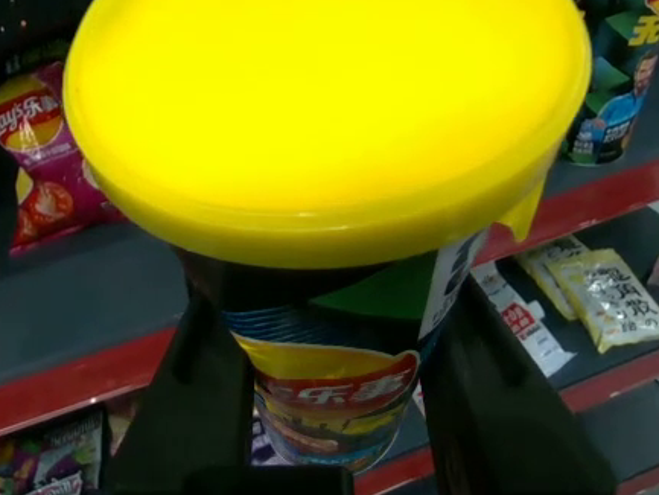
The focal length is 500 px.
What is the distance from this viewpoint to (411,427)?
739 millimetres

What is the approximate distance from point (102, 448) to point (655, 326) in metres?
0.90

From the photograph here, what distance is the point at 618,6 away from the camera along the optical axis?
422 mm

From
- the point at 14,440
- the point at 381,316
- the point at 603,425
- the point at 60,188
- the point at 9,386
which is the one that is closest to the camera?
the point at 381,316

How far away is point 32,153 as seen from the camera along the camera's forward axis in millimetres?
468

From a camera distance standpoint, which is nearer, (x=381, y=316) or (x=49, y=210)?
(x=381, y=316)

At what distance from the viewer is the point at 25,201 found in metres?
0.49

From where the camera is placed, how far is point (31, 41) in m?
0.51

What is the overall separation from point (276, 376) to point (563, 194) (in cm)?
43.6

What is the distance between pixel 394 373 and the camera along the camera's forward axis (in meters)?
0.08

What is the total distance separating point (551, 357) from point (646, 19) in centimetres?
53.1

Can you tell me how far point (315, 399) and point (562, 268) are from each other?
0.92 meters

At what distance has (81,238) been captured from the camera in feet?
1.68

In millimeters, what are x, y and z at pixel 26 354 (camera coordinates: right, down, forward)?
(-251, 89, 391)

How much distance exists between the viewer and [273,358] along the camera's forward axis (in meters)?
0.08

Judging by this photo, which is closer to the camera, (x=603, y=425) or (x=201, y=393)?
(x=201, y=393)

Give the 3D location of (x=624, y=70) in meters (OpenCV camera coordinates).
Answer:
(0.252, -0.151, 0.442)
